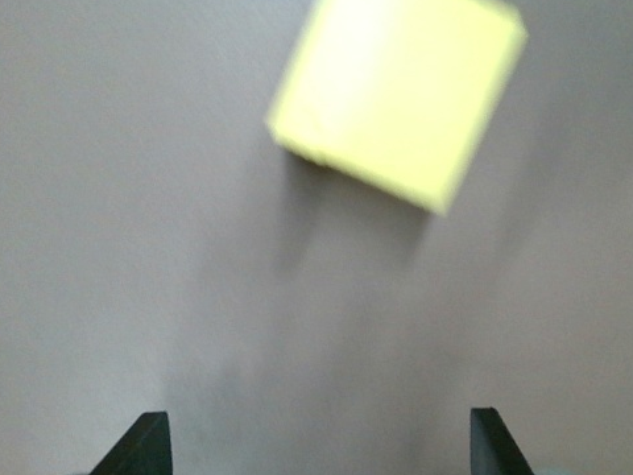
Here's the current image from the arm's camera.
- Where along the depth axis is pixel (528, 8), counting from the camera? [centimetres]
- 20.5 cm
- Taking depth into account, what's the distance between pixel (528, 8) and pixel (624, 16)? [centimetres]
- 4.3 cm
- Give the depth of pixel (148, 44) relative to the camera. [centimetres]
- 20.9 cm
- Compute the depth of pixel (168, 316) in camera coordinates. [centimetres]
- 22.7 cm
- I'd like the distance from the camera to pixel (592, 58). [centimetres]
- 20.8 cm
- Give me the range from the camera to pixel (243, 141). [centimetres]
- 21.5 cm
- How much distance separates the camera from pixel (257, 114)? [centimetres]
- 21.3 cm
